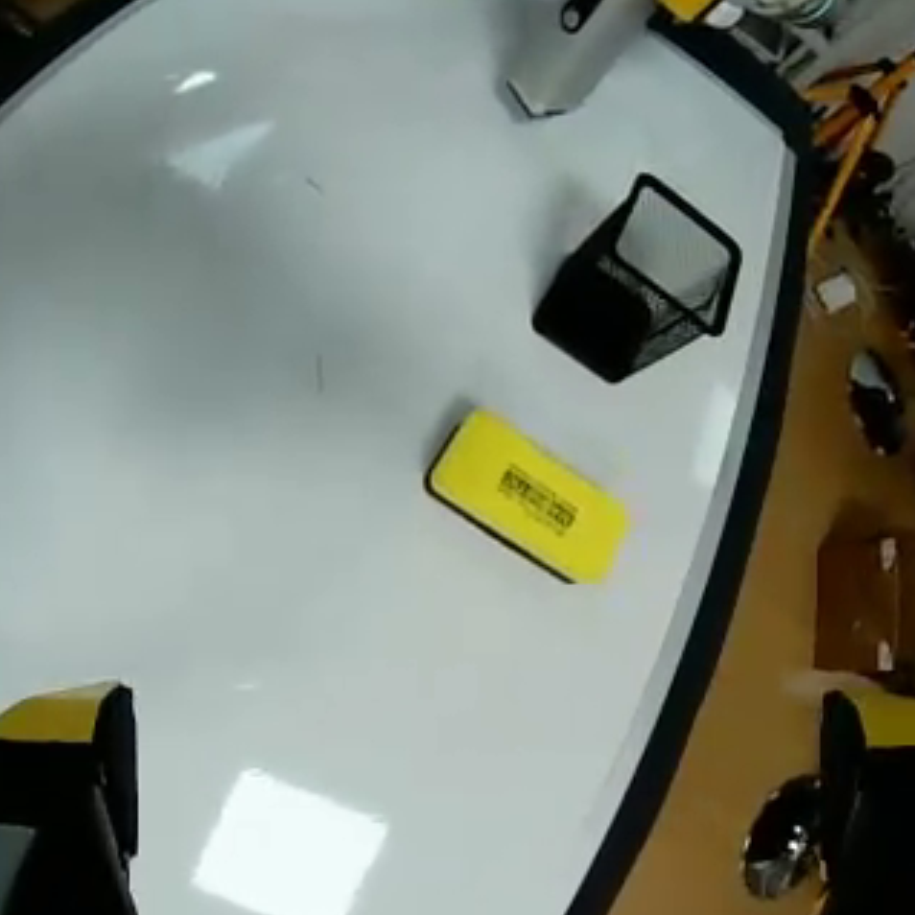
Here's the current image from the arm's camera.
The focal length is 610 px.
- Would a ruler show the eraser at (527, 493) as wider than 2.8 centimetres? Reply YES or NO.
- YES
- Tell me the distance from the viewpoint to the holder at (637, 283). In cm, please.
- 29.7 centimetres
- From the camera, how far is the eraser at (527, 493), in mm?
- 319 millimetres
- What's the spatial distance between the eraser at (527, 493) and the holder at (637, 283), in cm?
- 12.4 centimetres
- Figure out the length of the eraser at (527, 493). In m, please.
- 0.112 metres
